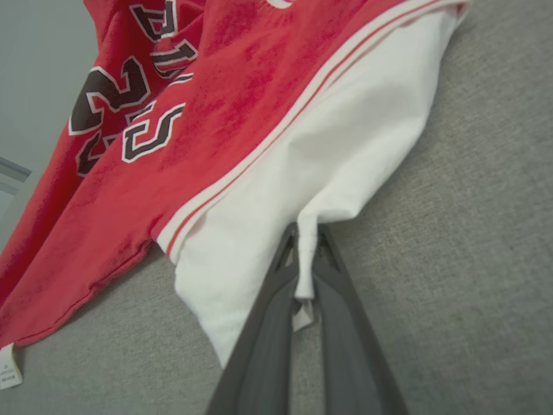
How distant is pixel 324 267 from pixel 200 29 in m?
0.19

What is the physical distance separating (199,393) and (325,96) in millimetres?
136

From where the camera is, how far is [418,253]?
93 millimetres

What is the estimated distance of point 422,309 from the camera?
8.8 cm

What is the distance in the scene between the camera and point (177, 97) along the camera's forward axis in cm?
19.2

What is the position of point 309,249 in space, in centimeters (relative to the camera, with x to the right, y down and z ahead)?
(1.0, 1.3, 8.4)

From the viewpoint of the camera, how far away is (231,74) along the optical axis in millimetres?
159

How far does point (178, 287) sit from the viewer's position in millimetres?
116

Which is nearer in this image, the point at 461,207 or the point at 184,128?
the point at 461,207

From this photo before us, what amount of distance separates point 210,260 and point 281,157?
0.155 ft

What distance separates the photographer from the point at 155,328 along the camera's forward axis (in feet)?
0.49

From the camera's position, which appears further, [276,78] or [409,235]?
[276,78]

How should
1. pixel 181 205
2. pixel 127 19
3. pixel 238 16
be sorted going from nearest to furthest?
pixel 181 205 < pixel 238 16 < pixel 127 19

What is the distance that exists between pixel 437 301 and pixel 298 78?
0.11 meters

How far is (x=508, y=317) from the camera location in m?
0.08

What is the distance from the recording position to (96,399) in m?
0.16

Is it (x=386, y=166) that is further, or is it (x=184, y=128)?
(x=184, y=128)

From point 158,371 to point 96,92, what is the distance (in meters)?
0.19

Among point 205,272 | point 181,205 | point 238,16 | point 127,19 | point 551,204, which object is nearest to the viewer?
point 551,204

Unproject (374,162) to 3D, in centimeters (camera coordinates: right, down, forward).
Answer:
(3.3, -1.5, 9.2)

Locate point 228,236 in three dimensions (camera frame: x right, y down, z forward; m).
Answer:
(-0.018, 0.011, 0.107)

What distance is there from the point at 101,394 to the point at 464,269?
0.634 feet

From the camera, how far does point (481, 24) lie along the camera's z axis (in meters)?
0.10
